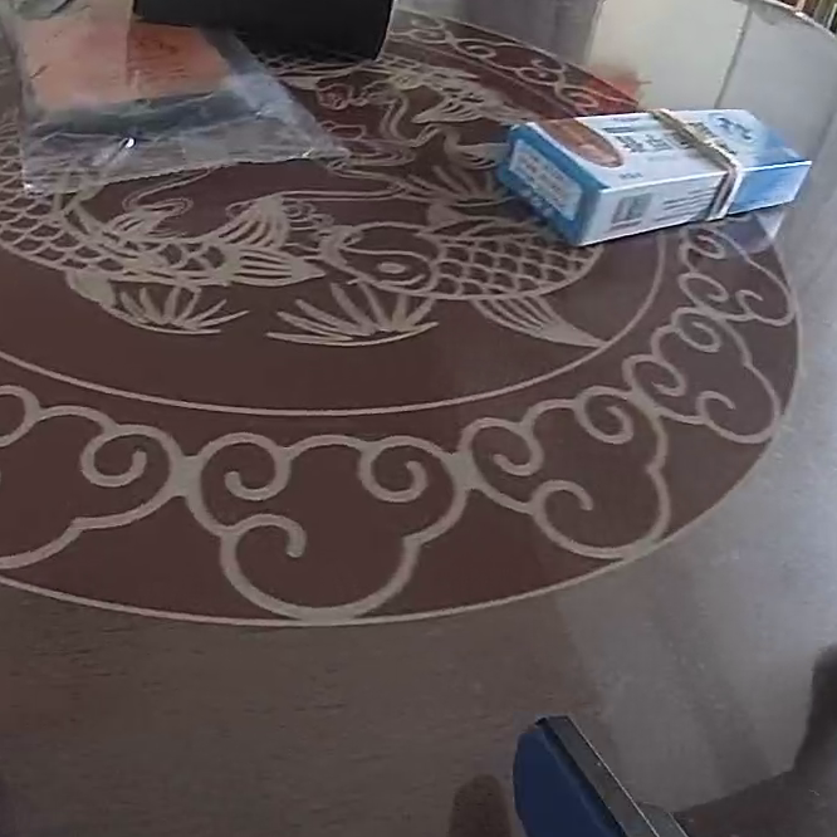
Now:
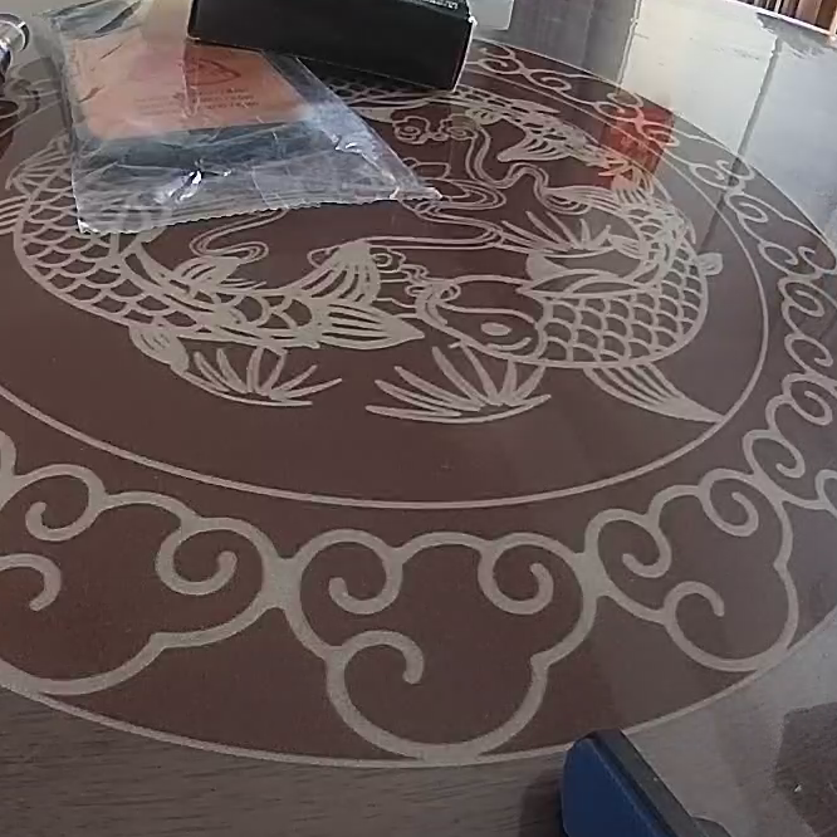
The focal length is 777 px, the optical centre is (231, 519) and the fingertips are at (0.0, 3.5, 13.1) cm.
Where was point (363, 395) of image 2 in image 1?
[266, 324]
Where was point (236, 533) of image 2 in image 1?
[148, 437]
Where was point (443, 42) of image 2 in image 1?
[366, 15]
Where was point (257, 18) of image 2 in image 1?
out of view
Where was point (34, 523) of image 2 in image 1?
out of view
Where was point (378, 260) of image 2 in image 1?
[290, 211]
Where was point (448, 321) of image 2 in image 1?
[347, 261]
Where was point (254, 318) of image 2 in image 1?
[174, 262]
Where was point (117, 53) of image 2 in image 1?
[65, 33]
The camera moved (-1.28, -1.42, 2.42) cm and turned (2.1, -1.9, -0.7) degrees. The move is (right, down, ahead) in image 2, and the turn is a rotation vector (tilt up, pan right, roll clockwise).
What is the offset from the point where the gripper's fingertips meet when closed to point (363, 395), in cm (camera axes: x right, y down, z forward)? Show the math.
Match in image 1: (266, 324)
Lens distortion: small
Corrected for the turn = (266, 324) rotated by (-2.1, 1.9, 0.7) degrees = (294, 354)
Disparity in x = 294 - 363 = -69 px
Pixels from centre = 294 - 231 = 63 px
Depth = (focal length × move right - pixels from centre × move ahead) / disparity = (777 × (-1.28) - 63 × 2.42) / (-69) = (-994.56 - 152.46) / (-69) = -1147.02 / (-69) = 16.6 cm
Right of the camera = (x - centre x) × depth / focal length = (363 - 231) × 16.6 / 777 = 2.8 cm
Down from the camera = (y - centre y) × depth / focal length = (395 - 519) × 16.6 / 777 = -2.6 cm
From the fingertips = (right, down, depth) - fingertips = (2.8, -2.6, 16.6) - (0.0, 3.5, 13.1) = (2.8, -6.1, 3.5) cm
Between the fingers? no
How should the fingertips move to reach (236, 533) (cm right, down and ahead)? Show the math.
Match in image 1: (148, 437)
Lens distortion: small
Corrected for the turn = (148, 437) rotated by (-2.1, 1.9, 0.7) degrees = (175, 465)
Disparity in y = 465 - 533 = -68 px
Pixels from centre = 465 - 519 = -54 px
Depth = (focal length × move down - pixels from centre × move ahead) / disparity = (777 × (-1.42) - (-54) × 2.42) / (-68) = (-1103.34 - (-130.68)) / (-68) = -972.66 / (-68) = 14.3 cm
Right of the camera = (x - centre x) × depth / focal length = (236 - 231) × 14.3 / 777 = 0.1 cm
Down from the camera = (y - centre y) × depth / focal length = (533 - 519) × 14.3 / 777 = 0.3 cm
From the fingertips = (right, down, depth) - fingertips = (0.1, 0.3, 14.3) - (0.0, 3.5, 13.1) = (0.1, -3.2, 1.2) cm
Between the fingers? no
